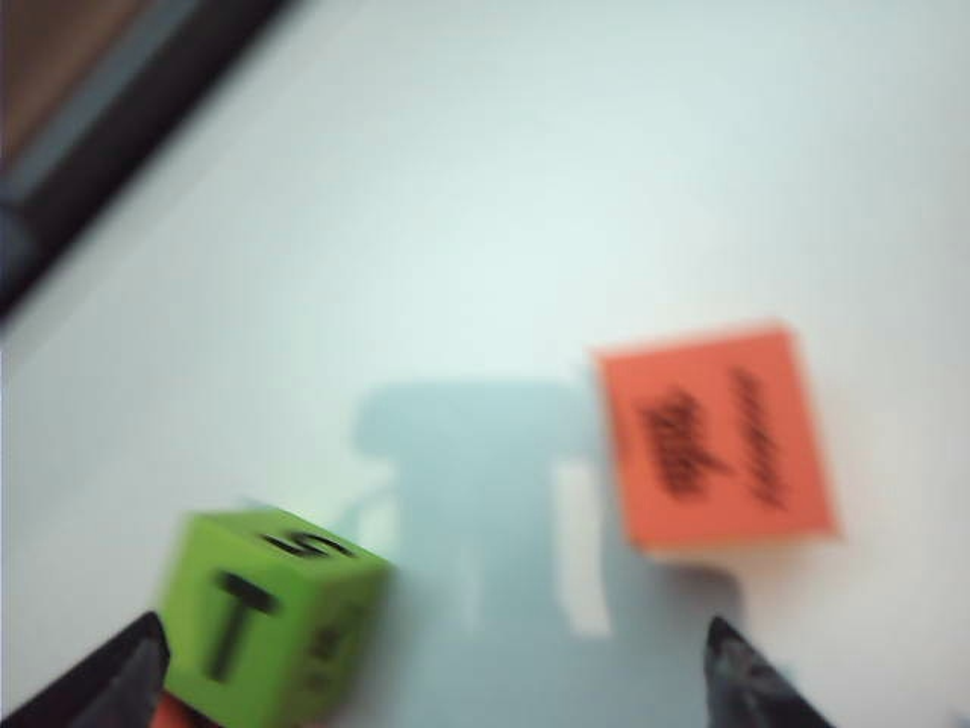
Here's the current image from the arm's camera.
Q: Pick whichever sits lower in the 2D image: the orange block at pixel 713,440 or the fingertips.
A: The fingertips.
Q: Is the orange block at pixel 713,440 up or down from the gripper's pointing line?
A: Down.
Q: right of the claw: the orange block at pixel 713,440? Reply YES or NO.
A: YES.
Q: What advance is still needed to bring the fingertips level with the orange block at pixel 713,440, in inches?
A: Around 3.1 in.
